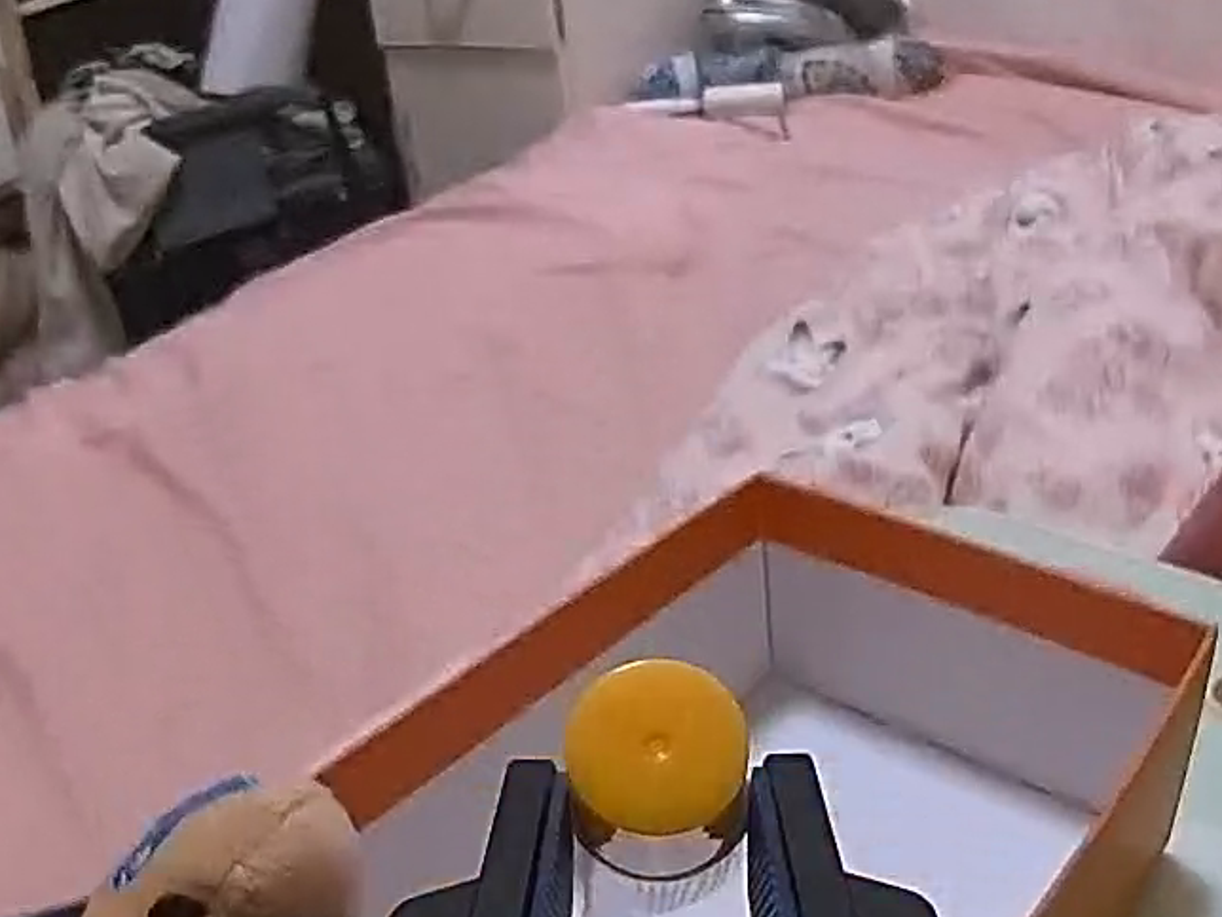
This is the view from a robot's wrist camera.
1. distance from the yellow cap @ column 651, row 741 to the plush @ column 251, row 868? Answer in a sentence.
Going straight from the yellow cap @ column 651, row 741 to the plush @ column 251, row 868 covers 0.06 m.
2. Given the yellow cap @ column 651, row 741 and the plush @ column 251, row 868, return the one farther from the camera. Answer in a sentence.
For the yellow cap @ column 651, row 741 versus the plush @ column 251, row 868, the deeper object is the plush.
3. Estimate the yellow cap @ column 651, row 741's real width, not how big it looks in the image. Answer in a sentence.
The physical width of the yellow cap @ column 651, row 741 comes out to 0.02 m.
